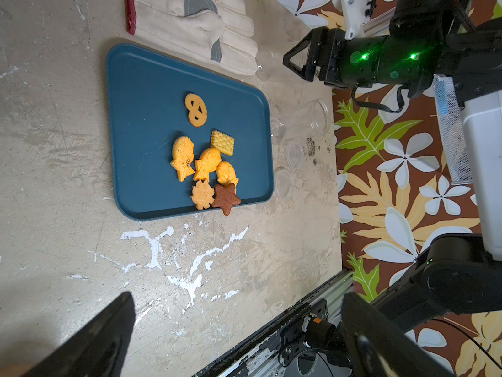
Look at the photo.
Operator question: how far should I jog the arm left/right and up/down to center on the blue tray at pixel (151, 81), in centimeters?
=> 12.6 cm left, 7.7 cm up.
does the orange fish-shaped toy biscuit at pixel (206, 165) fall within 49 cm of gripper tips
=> Yes.
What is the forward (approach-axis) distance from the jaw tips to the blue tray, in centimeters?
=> 27.2 cm.
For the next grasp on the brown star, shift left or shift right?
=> Left.
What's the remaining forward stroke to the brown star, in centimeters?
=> 24.5 cm.
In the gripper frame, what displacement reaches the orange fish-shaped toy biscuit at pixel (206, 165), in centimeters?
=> 5.3 cm left, 3.8 cm down, 25.7 cm forward.
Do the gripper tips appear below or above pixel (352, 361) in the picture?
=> Above.
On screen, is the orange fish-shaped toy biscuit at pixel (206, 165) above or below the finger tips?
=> Above.
